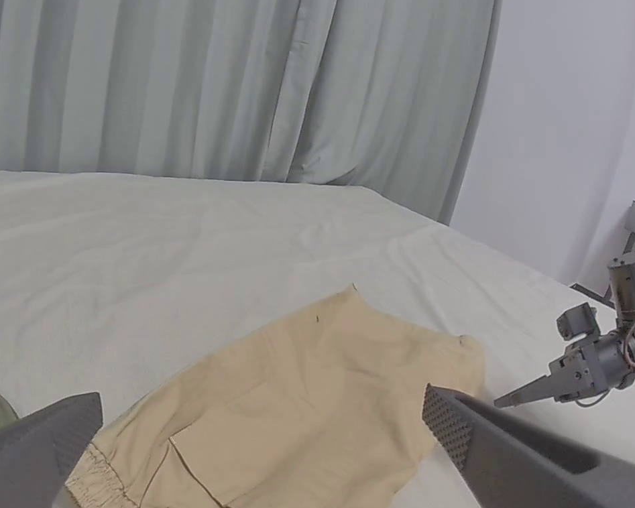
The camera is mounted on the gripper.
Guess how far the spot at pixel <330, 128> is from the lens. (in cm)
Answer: The camera is 143.7 centimetres from the spot at pixel <330, 128>.
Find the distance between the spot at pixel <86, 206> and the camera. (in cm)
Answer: Estimated at 67.8 centimetres.
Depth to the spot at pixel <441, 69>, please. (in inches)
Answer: 65.5 inches, roughly.
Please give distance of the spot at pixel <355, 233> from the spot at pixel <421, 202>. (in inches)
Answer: Straight line: 47.3 inches.
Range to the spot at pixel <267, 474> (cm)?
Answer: About 25.5 centimetres from the camera.
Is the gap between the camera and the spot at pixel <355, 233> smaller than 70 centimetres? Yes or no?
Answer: No
